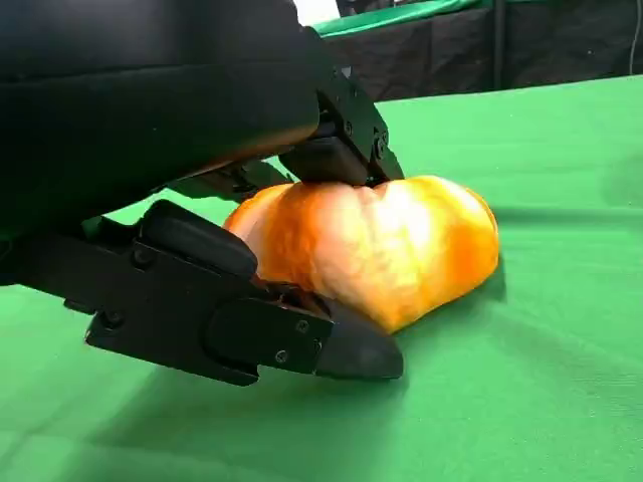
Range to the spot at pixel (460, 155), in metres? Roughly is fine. About 0.29 m
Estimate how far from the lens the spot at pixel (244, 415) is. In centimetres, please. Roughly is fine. About 12 cm
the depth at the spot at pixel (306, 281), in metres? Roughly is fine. About 0.12 m
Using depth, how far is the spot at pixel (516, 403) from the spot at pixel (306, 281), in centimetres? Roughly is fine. About 7 cm
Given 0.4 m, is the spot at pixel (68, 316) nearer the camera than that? Yes
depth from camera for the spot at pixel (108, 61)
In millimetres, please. About 57 mm
